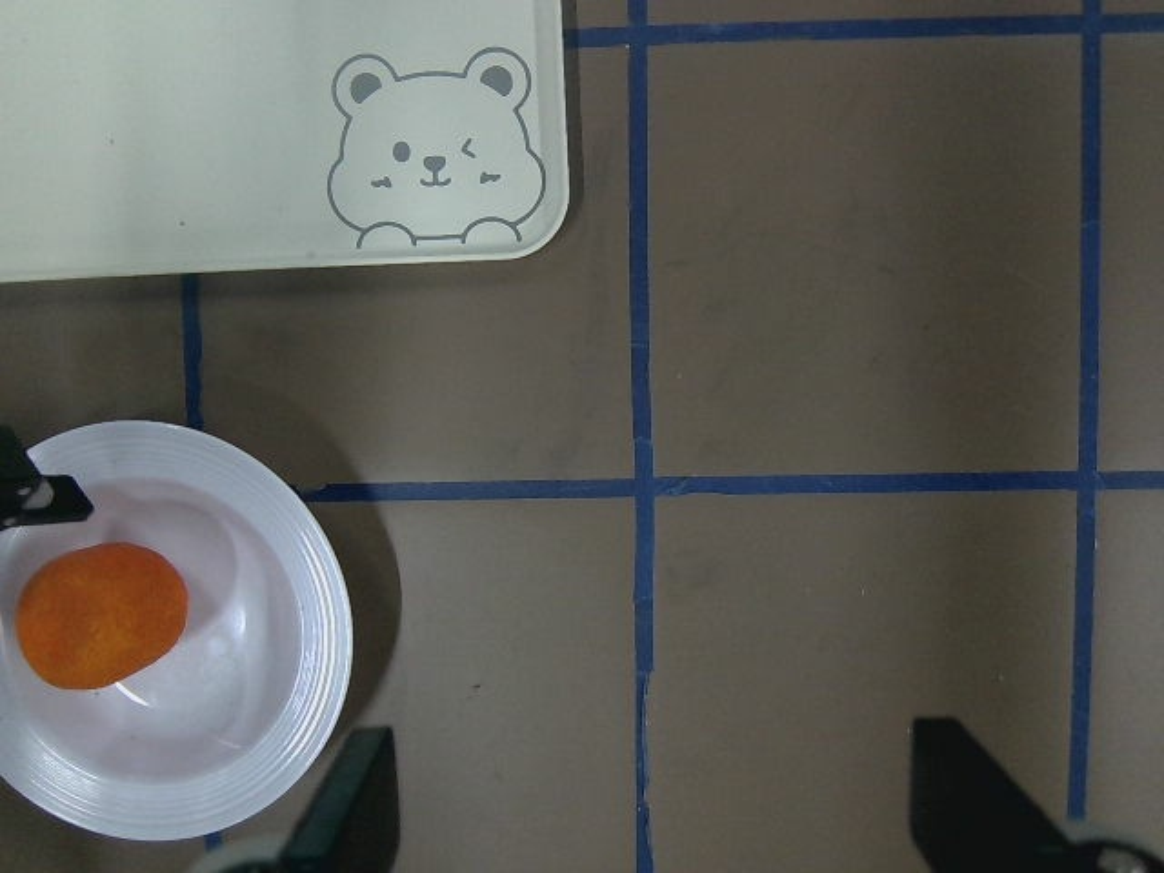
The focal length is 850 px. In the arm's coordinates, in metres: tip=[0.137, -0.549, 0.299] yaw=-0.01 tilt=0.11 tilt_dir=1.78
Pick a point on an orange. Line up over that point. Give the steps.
Orange: at (102, 610)
Spot straight below the gripper: (624, 542)
Gap right in the image ≈ -0.249 m
Gap up in the image ≈ -0.017 m
Image right, in the arm's axes = (cos(yaw), sin(yaw)) = (cos(-0.01), sin(-0.01)) = (1.000, -0.010)
Image up, in the arm's axes = (-sin(yaw), cos(yaw)) = (0.010, 1.000)
Move = gap right × image right + gap up × image up = -0.249 × (1.000, -0.010) + (-0.017) × (0.010, 1.000) = (-0.249, -0.015) m
Goal = tip + move = (0.137, -0.549) + (-0.249, -0.015) = (-0.112, -0.564) m
Length of the move = √((-0.249)² + (-0.015)²) = 0.249 m
Lined up before moving (within 0.02 m)? 0.249 ≥ 0.02, so no
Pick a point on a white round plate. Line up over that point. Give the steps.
White round plate: at (171, 753)
Spot straight below the gripper: (624, 542)
Gap right in the image ≈ -0.252 m
Gap up in the image ≈ -0.111 m
Image right, in the arm's axes = (cos(yaw), sin(yaw)) = (cos(-0.01), sin(-0.01)) = (1.000, -0.010)
Image up, in the arm's axes = (-sin(yaw), cos(yaw)) = (0.010, 1.000)
Move = gap right × image right + gap up × image up = -0.252 × (1.000, -0.010) + (-0.111) × (0.010, 1.000) = (-0.253, -0.108) m
Goal = tip + move = (0.137, -0.549) + (-0.253, -0.108) = (-0.116, -0.657) m
Length of the move = √((-0.253)² + (-0.108)²) = 0.275 m
Lined up before moving (within 0.02 m)? 0.275 ≥ 0.02, so no
